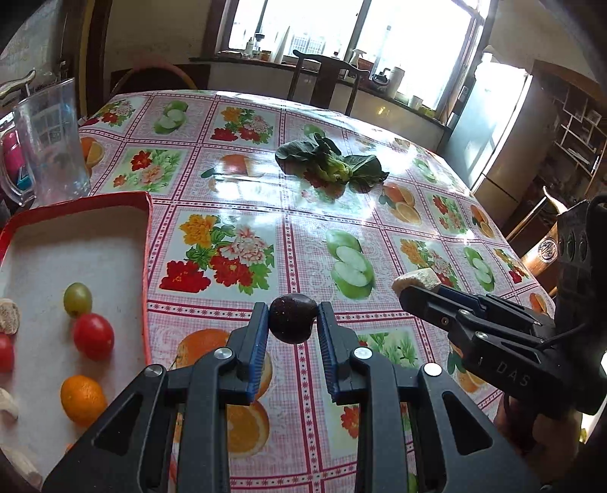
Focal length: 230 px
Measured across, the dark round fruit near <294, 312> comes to 2 cm.
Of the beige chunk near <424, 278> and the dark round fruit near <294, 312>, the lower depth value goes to the dark round fruit.
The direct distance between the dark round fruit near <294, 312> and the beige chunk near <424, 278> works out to 10 cm.
